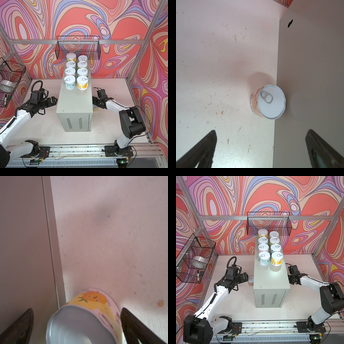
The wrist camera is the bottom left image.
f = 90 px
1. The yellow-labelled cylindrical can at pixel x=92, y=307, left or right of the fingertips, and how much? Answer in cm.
Right by 1.7 centimeters.
